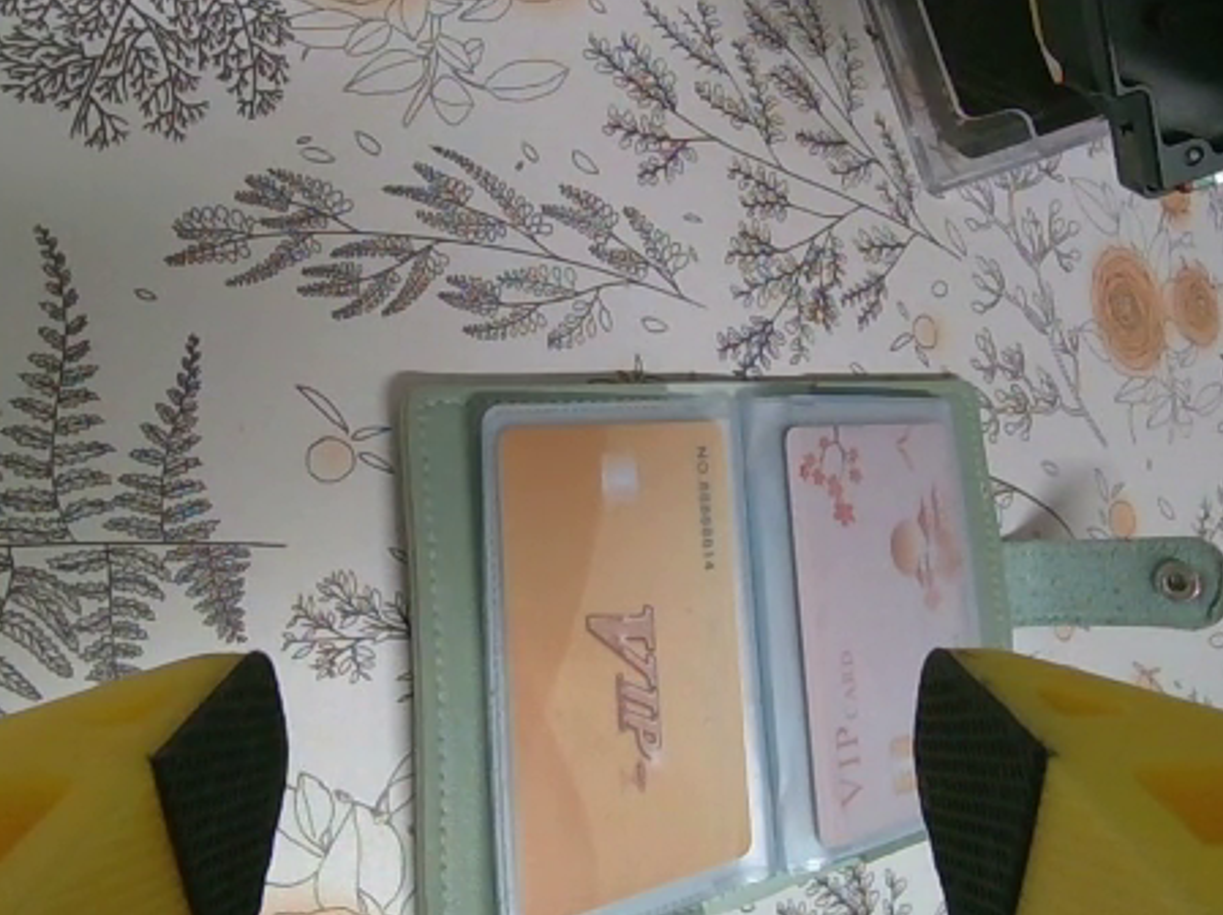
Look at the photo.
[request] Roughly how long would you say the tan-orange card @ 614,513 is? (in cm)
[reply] 8.6 cm.
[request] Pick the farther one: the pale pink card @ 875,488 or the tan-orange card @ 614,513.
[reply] The pale pink card.
